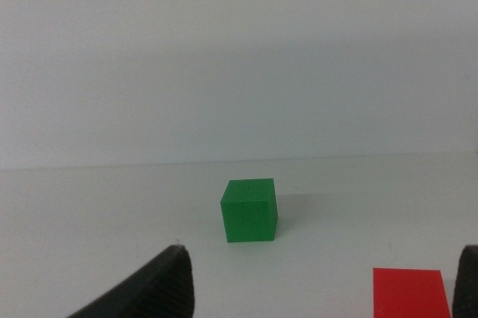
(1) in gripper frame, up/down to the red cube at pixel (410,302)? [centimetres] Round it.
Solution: Nudge it 12 cm down.
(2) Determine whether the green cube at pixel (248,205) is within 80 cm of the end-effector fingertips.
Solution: yes
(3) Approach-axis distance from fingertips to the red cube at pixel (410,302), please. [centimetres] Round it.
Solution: Around 14 cm forward.
